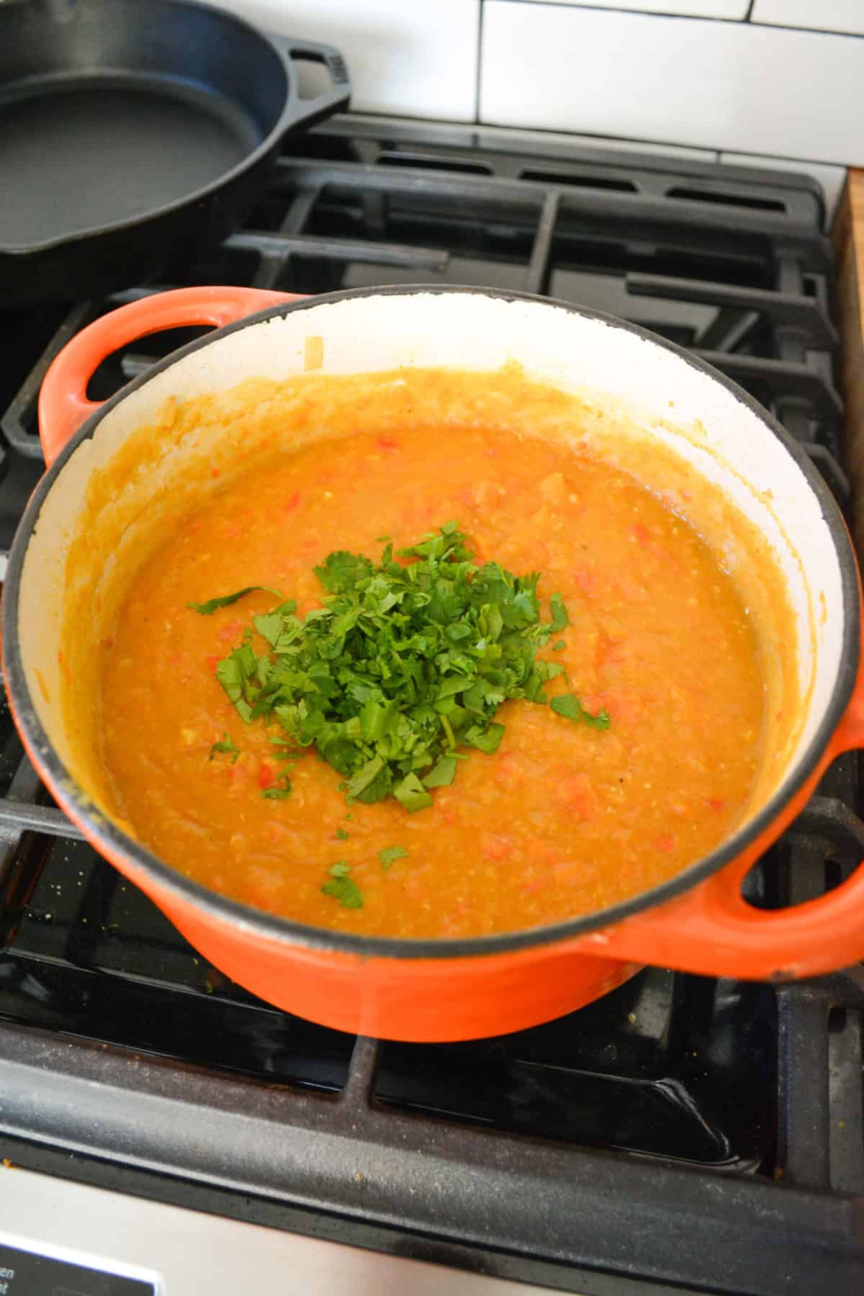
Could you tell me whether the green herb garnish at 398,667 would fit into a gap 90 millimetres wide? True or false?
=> false
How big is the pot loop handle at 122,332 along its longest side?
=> 93 millimetres
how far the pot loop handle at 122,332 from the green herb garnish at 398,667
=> 144 millimetres
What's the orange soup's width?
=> 222 millimetres
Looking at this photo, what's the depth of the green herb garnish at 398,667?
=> 494 millimetres
